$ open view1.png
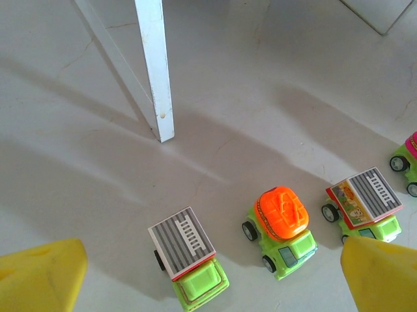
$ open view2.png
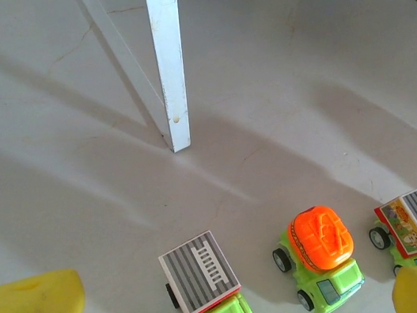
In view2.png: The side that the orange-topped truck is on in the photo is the right.
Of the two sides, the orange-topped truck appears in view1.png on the right.
